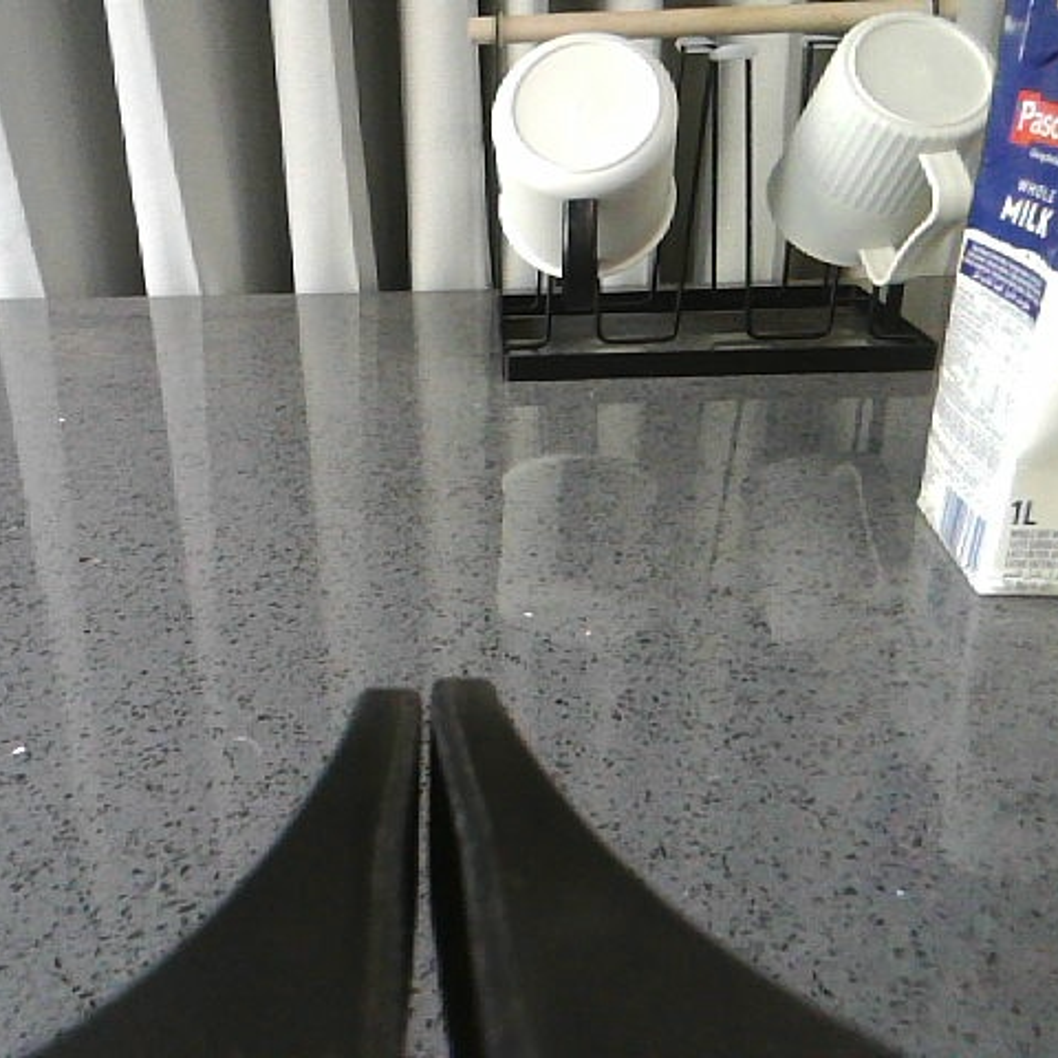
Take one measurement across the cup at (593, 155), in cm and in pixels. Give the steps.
True span ≈ 8.1 cm
Edge pixels: (497, 155), (673, 155)
Span in pixels = 673 − 497 = 176 px
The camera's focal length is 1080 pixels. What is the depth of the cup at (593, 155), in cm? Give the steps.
Depth = focal length × true span ÷ span in pixels = 1080 × 8.1 ÷ 176 = 49.7 cm
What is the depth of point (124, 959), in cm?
23.3
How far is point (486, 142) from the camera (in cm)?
70.5
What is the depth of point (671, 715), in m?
0.30
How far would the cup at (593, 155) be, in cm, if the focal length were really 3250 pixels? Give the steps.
Depth = focal length × true span ÷ span in pixels = 3250 × 8.1 ÷ 176 = 149.6 cm
